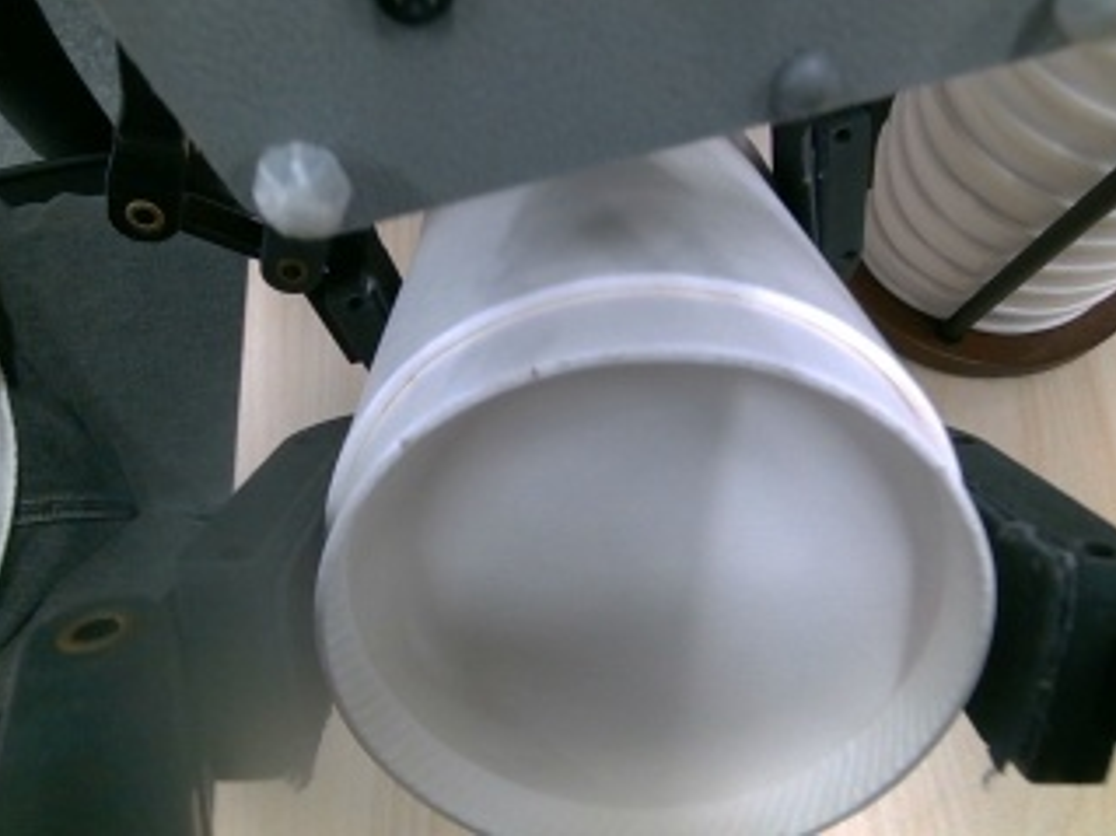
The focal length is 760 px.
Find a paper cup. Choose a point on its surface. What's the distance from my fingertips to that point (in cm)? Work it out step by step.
Where the fingertips would meet: pixel (614, 473), depth ≈ 11.2 cm
Paper cup: pixel (655, 603), depth ≈ 7.5 cm
Forward = object depth − fingertip depth = 7.5 − 11.2 = -3.7 cm
Right of the fingertips ≈ 0.1 cm
Down from the fingertips ≈ 1.0 cm
Distance = √(forward² + right² + down²) = √((-3.7)² + 0.1² + 1.0²) = 3.8 cm
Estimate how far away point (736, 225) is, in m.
0.079
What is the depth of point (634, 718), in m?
0.081
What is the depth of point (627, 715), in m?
0.081
